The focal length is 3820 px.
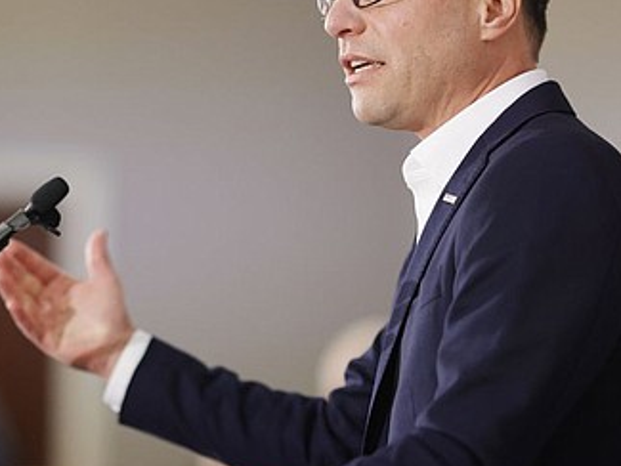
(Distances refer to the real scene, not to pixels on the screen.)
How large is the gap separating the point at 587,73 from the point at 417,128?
9.38m

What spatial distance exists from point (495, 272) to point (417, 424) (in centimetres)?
17

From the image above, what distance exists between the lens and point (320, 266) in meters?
18.1

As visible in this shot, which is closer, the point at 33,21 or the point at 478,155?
the point at 478,155

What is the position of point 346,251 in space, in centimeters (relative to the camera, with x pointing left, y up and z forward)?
(-17, -9, 1813)

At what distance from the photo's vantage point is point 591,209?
3.41 meters

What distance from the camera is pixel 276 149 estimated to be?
18.2 meters

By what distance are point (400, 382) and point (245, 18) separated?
14.6m

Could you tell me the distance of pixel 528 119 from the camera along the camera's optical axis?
3682mm

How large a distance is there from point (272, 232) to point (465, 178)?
14456 mm

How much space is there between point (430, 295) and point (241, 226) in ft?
47.5

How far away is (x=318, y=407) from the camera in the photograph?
4.23 metres

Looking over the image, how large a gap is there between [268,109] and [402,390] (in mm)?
14630

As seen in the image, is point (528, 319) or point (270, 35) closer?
point (528, 319)

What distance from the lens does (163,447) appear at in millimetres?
17952

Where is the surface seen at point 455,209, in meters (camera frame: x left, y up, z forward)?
(-0.14, 0.02, 3.60)

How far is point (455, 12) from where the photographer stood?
3785 millimetres

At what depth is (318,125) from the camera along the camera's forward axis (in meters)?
18.2

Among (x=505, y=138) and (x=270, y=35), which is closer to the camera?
(x=505, y=138)

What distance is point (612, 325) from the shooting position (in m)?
3.38

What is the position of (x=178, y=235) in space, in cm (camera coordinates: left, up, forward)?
(62, -1, 1793)
